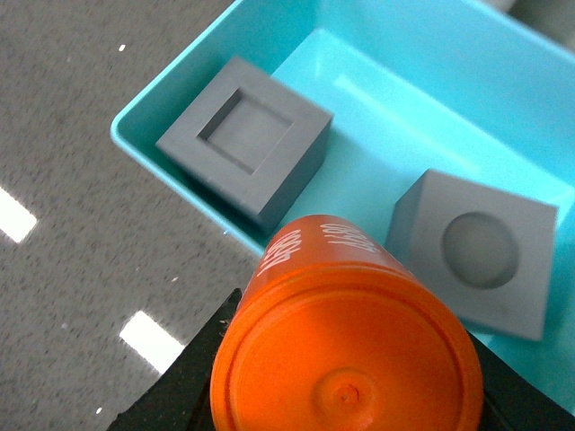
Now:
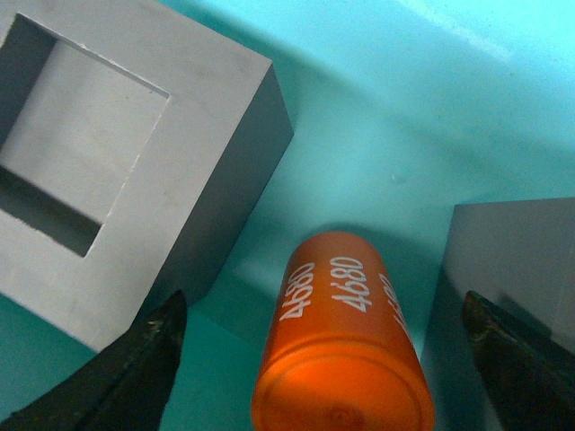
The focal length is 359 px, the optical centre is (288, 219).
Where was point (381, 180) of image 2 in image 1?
[366, 189]
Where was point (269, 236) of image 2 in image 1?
[305, 211]
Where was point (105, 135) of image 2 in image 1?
[257, 135]
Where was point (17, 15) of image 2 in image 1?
[239, 86]
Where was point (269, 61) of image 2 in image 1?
[331, 115]
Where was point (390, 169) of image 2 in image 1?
[371, 184]
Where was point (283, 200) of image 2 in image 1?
[314, 193]
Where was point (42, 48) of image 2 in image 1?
[237, 100]
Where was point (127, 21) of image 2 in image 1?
[280, 95]
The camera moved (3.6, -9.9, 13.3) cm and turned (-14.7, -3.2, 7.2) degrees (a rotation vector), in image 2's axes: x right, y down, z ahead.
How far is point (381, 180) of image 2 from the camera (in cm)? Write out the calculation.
In image 1: (366, 189)
Lens distortion: small
With the camera's turn undone = (366, 189) rotated by (14.7, 3.2, -7.2) degrees = (382, 79)
Disparity in y = 79 − 180 = -101 px
Pixels from centre = 79 − 219 = -140 px
Depth = (focal length × move down − pixels from centre × move ahead) / disparity = (359 × (-9.9) − (-140) × 13.3) / (-101) = (-3554.1 − (-1862)) / (-101) = -1692.1 / (-101) = 16.8 cm
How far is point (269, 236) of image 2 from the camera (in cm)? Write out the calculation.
In image 1: (305, 211)
Lens distortion: small
With the camera's turn undone = (305, 211) rotated by (14.7, 3.2, -7.2) degrees = (319, 113)
Disparity in y = 113 − 236 = -123 px
Pixels from centre = 113 − 219 = -106 px
Depth = (focal length × move down − pixels from centre × move ahead) / disparity = (359 × (-9.9) − (-106) × 13.3) / (-123) = (-3554.1 − (-1409.8)) / (-123) = -2144.3 / (-123) = 17.4 cm
